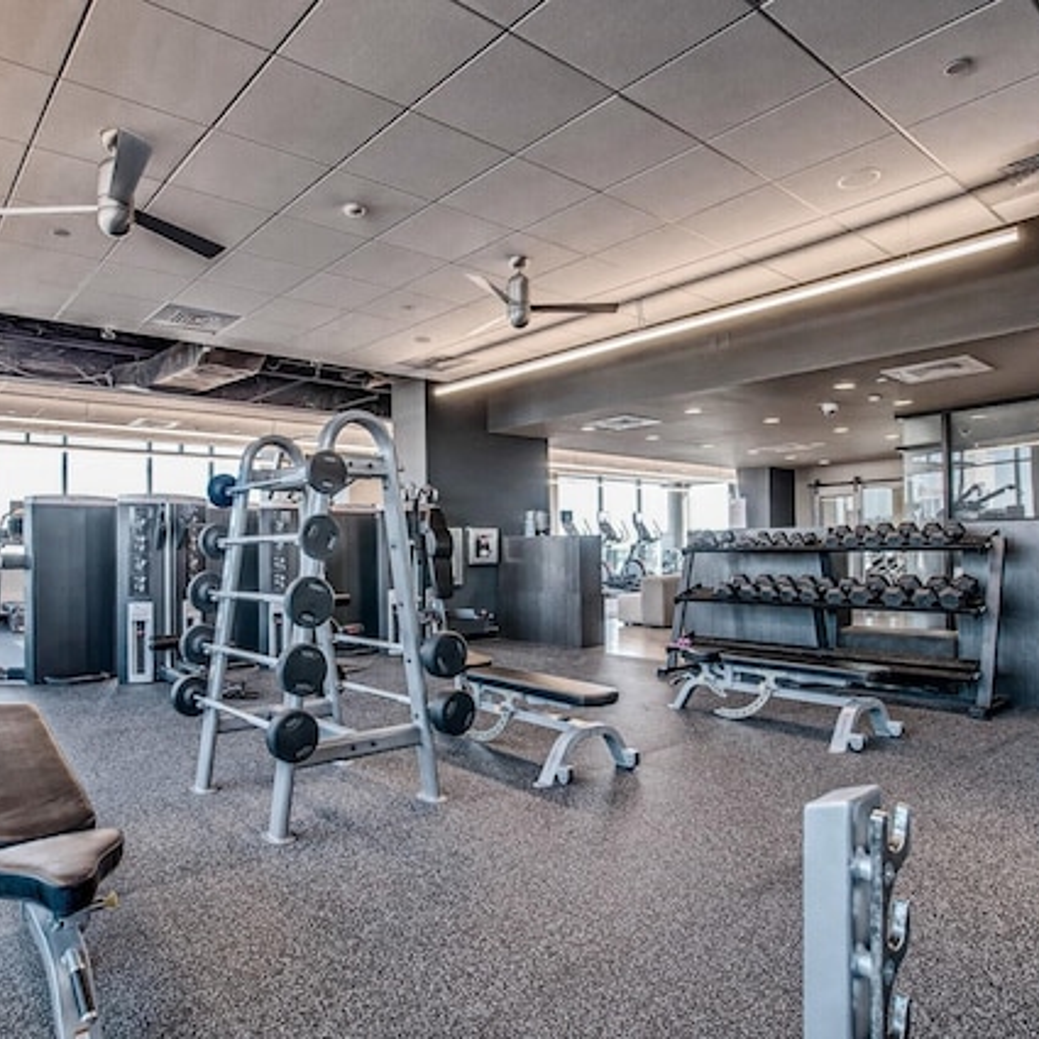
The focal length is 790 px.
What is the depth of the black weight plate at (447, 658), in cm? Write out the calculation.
Endpoints: (420, 654), (468, 654)
Actual span ≈ 20.0 cm
Span in pixels = 468 - 420 = 48 px
Depth = focal length · actual span / span in pixels = 790 · 20.0 / 48 = 329.2 cm
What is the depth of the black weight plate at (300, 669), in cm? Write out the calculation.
Endpoints: (302, 643), (302, 696)
Actual span ≈ 20.0 cm
Span in pixels = 696 - 643 = 53 px
Depth = focal length · actual span / span in pixels = 790 · 20.0 / 53 = 298.1 cm
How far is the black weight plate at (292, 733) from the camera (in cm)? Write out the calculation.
Endpoints: (292, 709), (292, 764)
Actual span ≈ 19.7 cm
Span in pixels = 764 - 709 = 55 px
Depth = focal length · actual span / span in pixels = 790 · 19.7 / 55 = 283.0 cm
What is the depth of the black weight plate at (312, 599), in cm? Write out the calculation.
Endpoints: (309, 575), (309, 628)
Actual span ≈ 19.8 cm
Span in pixels = 628 - 575 = 53 px
Depth = focal length · actual span / span in pixels = 790 · 19.8 / 53 = 295.1 cm
